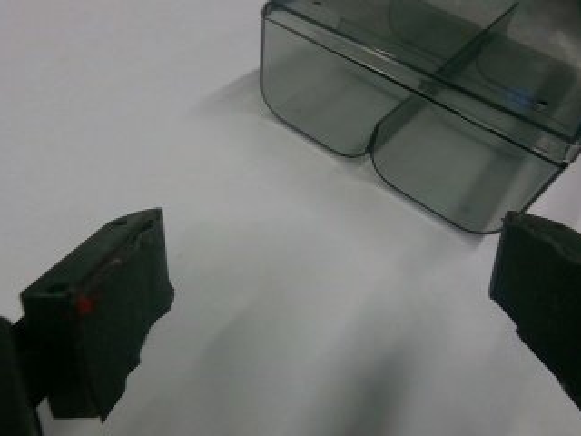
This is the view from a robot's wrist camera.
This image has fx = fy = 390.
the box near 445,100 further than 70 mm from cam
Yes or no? Yes.
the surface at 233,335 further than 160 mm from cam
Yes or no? No.
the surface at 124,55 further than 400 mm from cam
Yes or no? No.
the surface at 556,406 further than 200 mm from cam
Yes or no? No.
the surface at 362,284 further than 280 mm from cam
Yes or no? No.
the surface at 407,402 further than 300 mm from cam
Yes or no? No.
